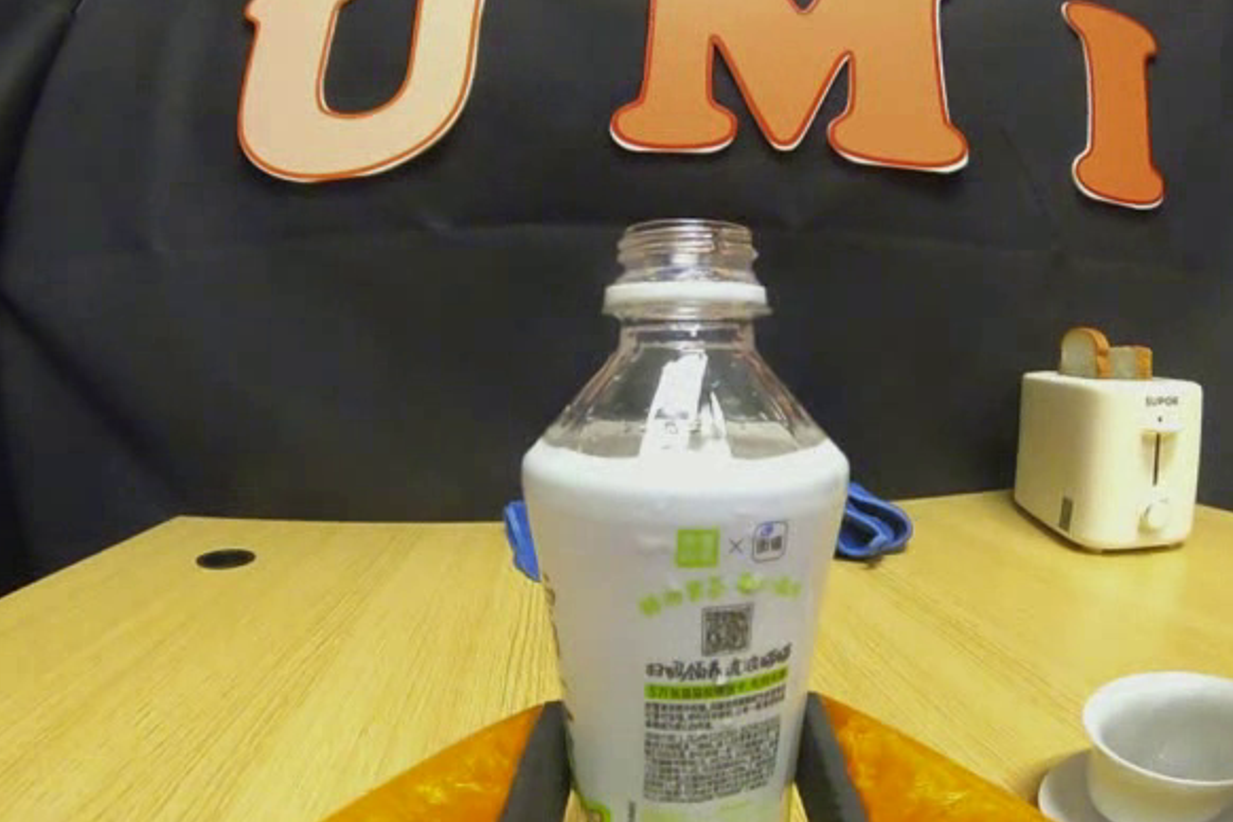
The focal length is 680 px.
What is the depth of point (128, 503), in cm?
58.1
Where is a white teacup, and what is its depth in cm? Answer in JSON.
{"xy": [1153, 776], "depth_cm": 14.3}
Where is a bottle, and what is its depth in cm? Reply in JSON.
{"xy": [683, 469], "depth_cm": 9.5}
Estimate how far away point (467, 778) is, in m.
0.102
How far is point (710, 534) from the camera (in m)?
0.095
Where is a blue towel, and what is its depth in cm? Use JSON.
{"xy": [880, 526], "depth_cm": 52.3}
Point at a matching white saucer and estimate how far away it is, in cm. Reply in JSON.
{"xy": [1060, 797], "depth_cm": 18.2}
